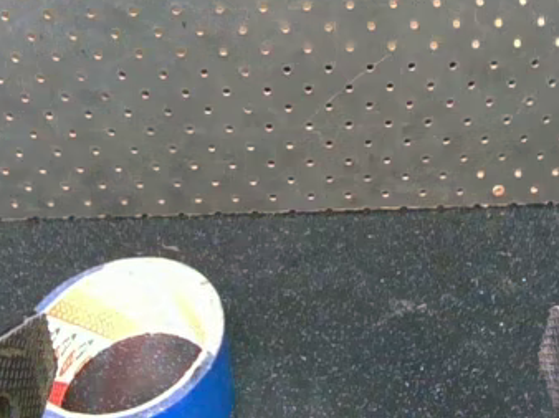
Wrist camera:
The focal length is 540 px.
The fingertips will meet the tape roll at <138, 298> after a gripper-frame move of 87 millimetres to the left, 128 millimetres down and 139 millimetres forward.
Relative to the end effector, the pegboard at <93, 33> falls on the left.
